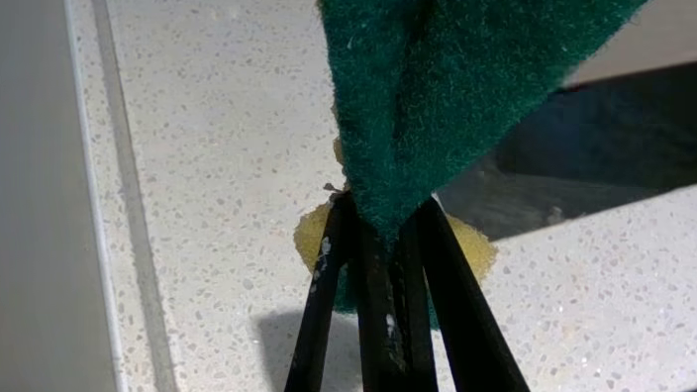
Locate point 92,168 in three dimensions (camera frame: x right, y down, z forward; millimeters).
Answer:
(-122, -13, 305)

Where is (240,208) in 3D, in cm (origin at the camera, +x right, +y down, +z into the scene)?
(-5.9, 0.7, 34.6)

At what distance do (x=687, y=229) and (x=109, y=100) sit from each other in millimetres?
309

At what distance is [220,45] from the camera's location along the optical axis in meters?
0.414

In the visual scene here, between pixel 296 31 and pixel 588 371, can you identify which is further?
pixel 296 31

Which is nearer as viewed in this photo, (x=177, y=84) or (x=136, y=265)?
(x=136, y=265)

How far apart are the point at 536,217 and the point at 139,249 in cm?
20.6

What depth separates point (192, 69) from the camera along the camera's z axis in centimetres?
40.1

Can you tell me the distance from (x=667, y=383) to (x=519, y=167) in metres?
0.138

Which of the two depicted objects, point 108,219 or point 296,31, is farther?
point 296,31

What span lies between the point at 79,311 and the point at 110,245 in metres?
0.058

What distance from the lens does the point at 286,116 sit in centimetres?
38.2

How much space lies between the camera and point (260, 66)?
403 millimetres

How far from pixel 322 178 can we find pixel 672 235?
0.185 meters

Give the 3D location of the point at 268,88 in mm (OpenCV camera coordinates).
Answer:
(-49, -64, 394)

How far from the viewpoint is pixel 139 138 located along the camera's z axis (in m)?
0.371

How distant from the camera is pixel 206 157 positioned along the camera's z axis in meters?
0.365

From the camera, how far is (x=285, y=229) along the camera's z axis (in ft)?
1.106

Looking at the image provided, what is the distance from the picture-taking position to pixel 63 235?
23.9cm

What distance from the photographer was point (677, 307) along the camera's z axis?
0.315 metres

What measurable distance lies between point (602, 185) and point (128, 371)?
0.266m
